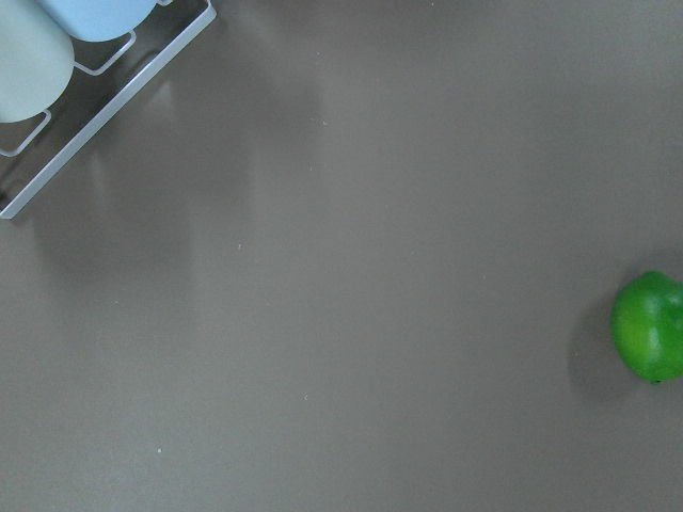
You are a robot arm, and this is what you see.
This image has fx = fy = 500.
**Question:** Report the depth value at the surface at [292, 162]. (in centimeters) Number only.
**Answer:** 36.0

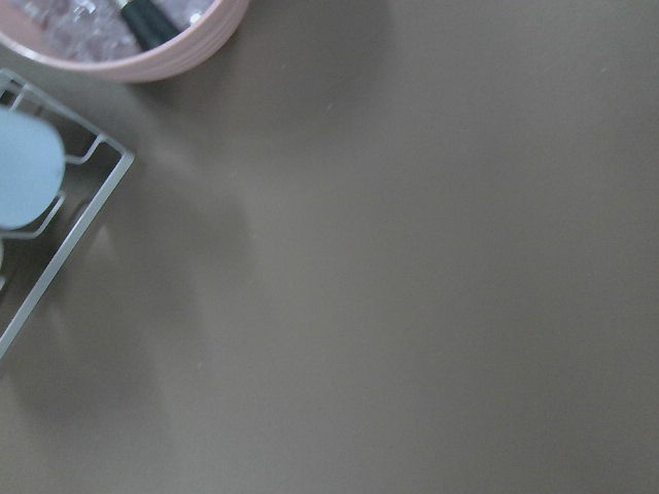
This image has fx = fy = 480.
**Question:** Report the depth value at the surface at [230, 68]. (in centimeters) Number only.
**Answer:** 36.4

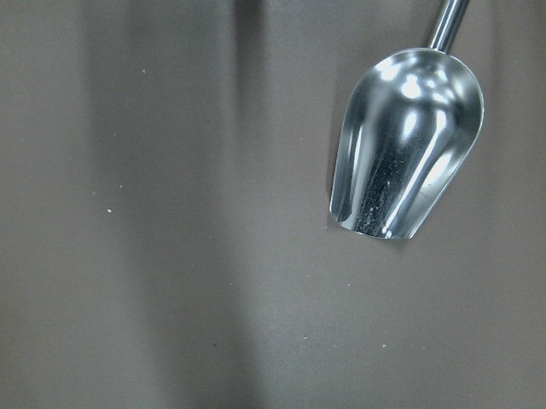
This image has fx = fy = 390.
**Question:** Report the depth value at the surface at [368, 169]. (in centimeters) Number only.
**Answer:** 30.9

